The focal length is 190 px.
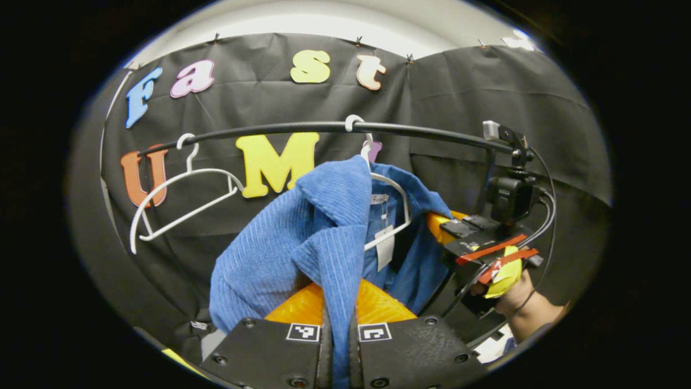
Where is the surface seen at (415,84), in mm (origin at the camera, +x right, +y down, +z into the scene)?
(390, -693, 778)

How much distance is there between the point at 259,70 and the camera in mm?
517

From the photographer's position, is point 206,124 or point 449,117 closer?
point 206,124

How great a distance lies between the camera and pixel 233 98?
1.703 ft

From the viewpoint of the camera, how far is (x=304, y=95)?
64.1cm

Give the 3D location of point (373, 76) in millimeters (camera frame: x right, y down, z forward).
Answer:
(147, -672, 728)

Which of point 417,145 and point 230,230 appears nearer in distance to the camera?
point 230,230

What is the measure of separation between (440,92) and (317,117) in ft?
1.973

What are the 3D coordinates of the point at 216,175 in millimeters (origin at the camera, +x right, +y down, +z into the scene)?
(-488, -87, 562)

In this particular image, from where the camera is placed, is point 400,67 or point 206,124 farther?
point 400,67

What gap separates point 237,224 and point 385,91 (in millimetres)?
997

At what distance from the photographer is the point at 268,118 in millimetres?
612

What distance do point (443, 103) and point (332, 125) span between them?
2.394ft

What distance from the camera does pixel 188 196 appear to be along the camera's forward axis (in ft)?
1.693

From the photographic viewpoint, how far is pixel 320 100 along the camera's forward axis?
679 mm

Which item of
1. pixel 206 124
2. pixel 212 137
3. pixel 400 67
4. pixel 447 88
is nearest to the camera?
pixel 212 137

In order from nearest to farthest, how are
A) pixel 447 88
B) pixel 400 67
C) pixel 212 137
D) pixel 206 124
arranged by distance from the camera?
pixel 212 137
pixel 206 124
pixel 447 88
pixel 400 67

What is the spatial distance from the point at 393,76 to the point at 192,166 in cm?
107.7

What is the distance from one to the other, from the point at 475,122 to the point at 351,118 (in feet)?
2.042

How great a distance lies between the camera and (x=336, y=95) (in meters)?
0.695

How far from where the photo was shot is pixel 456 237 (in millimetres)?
216

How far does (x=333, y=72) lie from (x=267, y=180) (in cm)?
62.7

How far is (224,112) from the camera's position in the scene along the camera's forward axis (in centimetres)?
52.3
